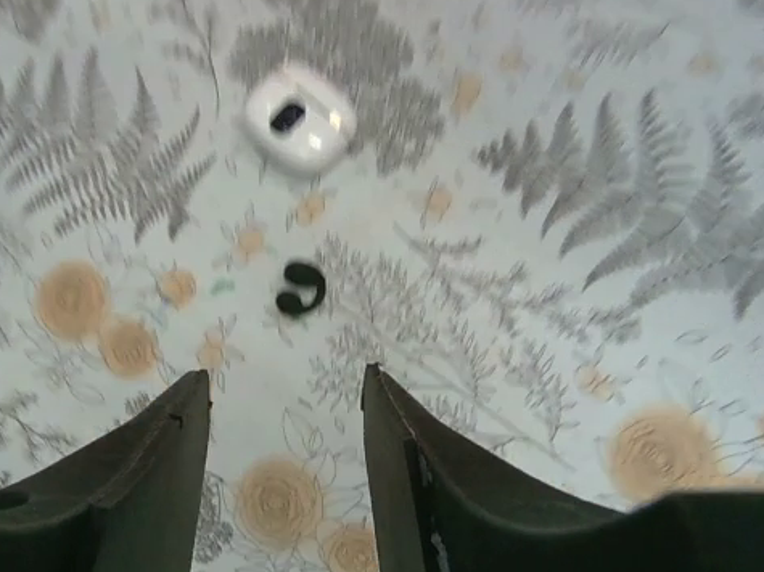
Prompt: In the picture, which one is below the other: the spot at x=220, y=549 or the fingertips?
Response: the spot at x=220, y=549

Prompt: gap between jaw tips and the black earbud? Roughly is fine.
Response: 16 cm

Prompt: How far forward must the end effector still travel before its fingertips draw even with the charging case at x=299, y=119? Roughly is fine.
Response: 18 cm

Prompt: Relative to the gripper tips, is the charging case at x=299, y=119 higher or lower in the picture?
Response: higher

